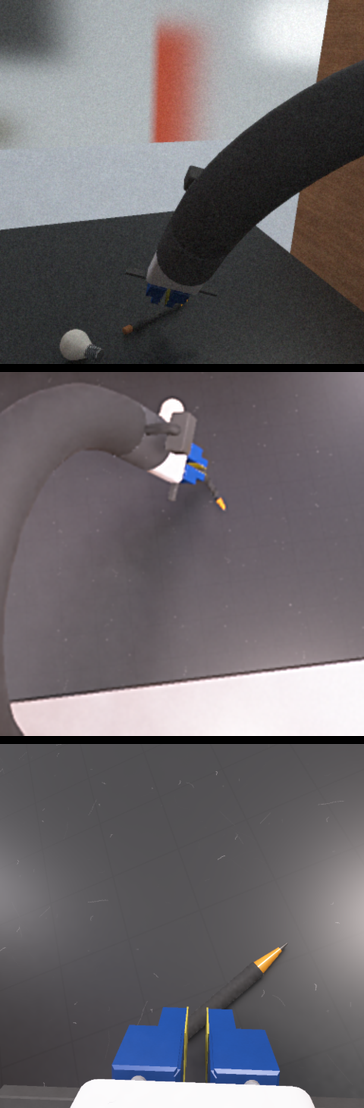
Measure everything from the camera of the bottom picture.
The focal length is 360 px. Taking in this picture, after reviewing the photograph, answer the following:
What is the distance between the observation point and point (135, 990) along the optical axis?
0.221 meters

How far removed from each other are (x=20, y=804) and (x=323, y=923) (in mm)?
266

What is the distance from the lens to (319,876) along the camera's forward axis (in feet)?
0.698

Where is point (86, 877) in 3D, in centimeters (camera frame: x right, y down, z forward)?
(-6.9, -3.5, 26.3)

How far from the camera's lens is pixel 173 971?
21.9 cm

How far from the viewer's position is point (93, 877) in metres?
0.261

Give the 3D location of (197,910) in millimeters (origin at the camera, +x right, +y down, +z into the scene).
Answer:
(10, -10, 228)

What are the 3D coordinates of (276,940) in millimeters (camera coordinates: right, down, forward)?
(55, 8, 207)

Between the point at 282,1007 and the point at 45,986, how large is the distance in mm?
153

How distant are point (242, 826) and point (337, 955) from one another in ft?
0.345

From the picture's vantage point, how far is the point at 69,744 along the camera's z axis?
32.2 centimetres

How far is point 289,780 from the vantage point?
24.3 cm

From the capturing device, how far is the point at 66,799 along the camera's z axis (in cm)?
29.8

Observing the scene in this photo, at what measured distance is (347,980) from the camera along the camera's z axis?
7.42 inches

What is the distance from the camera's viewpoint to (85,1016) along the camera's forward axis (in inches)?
8.86

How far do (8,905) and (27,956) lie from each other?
48 mm
